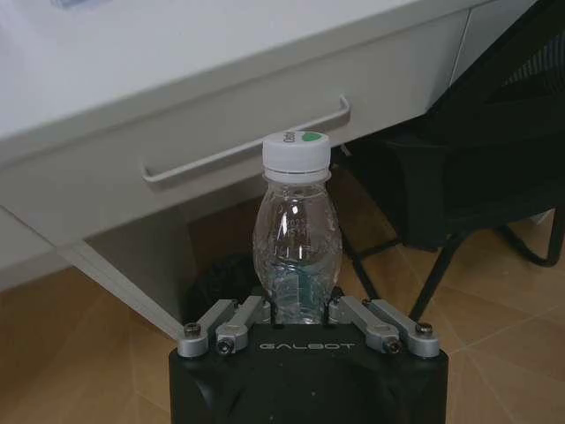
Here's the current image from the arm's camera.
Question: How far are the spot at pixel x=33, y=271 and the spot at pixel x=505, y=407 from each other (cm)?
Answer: 143.3

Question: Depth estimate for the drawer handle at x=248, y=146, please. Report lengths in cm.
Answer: 37.1

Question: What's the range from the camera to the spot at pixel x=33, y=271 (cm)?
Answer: 118.5

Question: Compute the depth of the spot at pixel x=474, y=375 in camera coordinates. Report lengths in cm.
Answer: 79.9

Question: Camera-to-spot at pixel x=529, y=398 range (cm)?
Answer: 75.9

